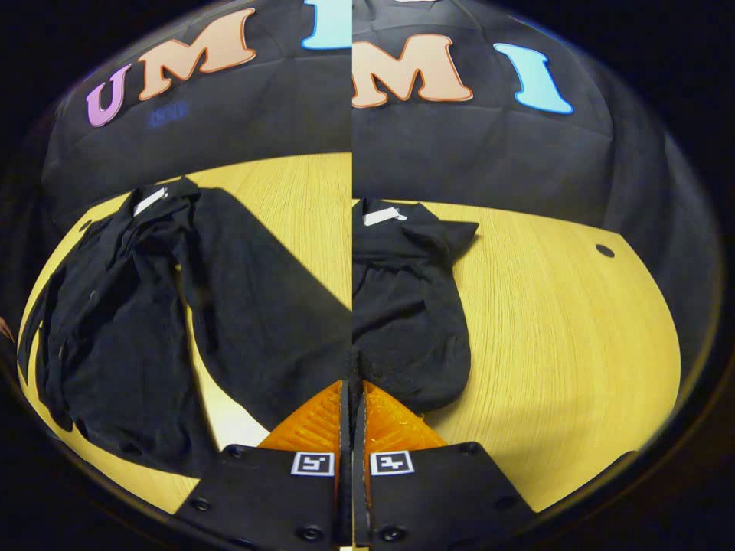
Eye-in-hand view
Quick one: depth of point column 482, row 212? Report lengths in cm. Answer in JSON.
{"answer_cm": 55.1}
distance from camera to point column 445, row 308? Report lengths in cm. Answer in JSON.
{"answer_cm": 29.2}
Estimate how far from the lens point column 320, row 138 is. Report lengths in cm. Answer in JSON.
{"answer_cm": 64.5}
Tell me the distance from the camera to point column 457, row 353. Report lengths in cm. Answer in JSON.
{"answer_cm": 24.7}
Work out how far point column 349, row 122 is from the camera's viewpoint. Report lengths in cm. Answer in JSON.
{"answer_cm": 61.1}
